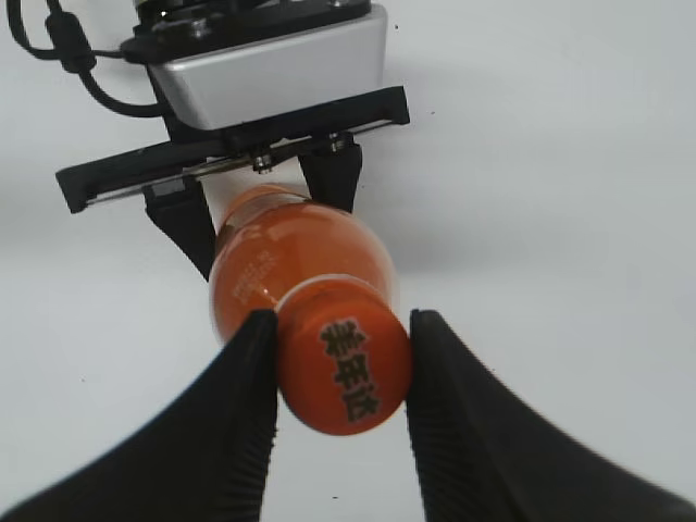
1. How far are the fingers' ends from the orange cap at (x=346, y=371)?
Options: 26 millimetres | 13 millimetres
13 millimetres
